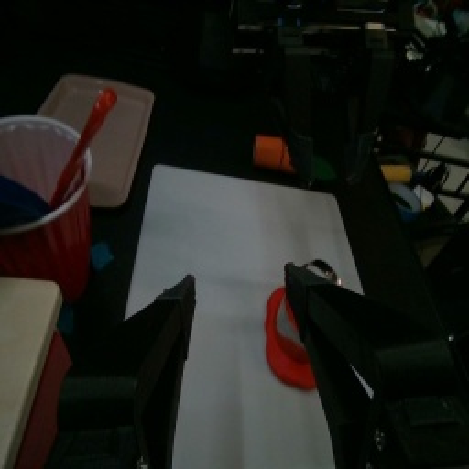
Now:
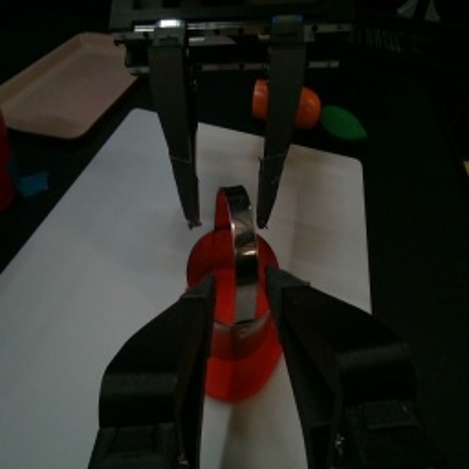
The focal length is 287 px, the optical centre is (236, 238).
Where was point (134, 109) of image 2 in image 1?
[155, 165]
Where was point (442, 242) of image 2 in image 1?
[391, 251]
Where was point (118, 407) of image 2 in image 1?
on the gripper
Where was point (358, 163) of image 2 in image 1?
[333, 198]
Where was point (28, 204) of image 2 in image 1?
[104, 277]
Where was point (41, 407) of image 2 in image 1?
[204, 433]
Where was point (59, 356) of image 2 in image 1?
[198, 395]
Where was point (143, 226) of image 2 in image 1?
[211, 278]
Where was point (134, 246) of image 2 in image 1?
[212, 297]
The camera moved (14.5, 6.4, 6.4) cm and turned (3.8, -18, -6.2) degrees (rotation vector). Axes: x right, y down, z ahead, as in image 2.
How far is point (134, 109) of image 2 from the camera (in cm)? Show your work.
In image 1: (155, 165)
Lens distortion: small, but non-square pixels can throw off triangulation
Depth by eye ≈ 35.1 cm
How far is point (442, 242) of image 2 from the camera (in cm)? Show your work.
In image 1: (391, 251)
Lens distortion: small
Without the rotation = (391, 251) rotated by (-3.8, 18, 6.2) degrees = (535, 304)
Parallax in x = 535 - 442 = 93 px
Pixels from centre = 535 - 236 = 299 px
Depth = (focal length · move right - pixels from centre · move ahead) / parallax = (287 · 14.5 - 299 · 6.4) / 93 = (4161.5 - 1913.6) / 93 = 2247.9 / 93 = 24.2 cm
